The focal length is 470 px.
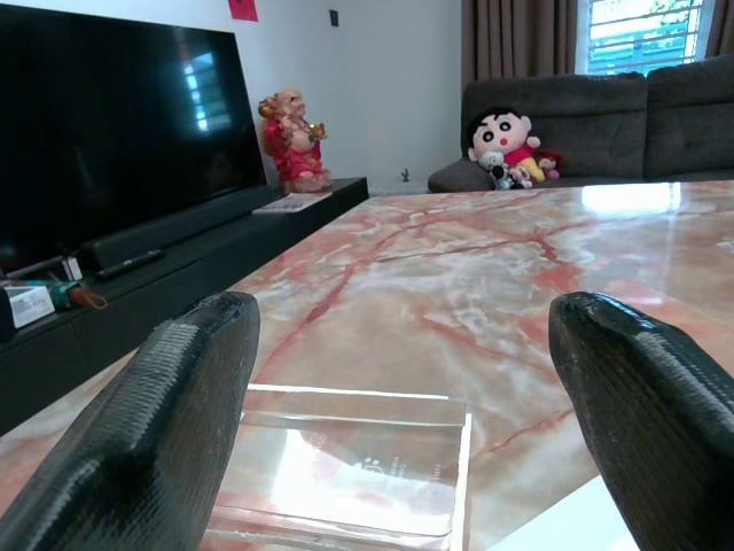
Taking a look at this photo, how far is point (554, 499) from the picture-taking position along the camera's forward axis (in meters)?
0.223

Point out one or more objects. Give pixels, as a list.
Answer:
- clear plastic tray [343,460]

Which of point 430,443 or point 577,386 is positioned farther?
point 430,443

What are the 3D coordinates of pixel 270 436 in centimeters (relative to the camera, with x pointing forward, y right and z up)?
(29.4, -5.9, -10.6)

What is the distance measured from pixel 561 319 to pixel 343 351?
30.0 centimetres

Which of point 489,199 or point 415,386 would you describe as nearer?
point 415,386

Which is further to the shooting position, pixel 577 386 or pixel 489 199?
pixel 489 199

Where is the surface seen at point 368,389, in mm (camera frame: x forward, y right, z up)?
(327, 4, -84)

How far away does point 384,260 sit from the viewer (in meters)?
0.584

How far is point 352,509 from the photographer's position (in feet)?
0.767

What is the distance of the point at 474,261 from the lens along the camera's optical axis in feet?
1.751

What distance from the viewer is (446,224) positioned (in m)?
0.696

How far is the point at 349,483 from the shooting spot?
25.0cm

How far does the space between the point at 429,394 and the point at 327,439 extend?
0.075 meters

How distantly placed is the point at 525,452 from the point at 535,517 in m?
0.042

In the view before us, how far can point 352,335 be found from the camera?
0.407 meters

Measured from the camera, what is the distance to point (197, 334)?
73 millimetres

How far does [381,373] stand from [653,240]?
1.244 feet
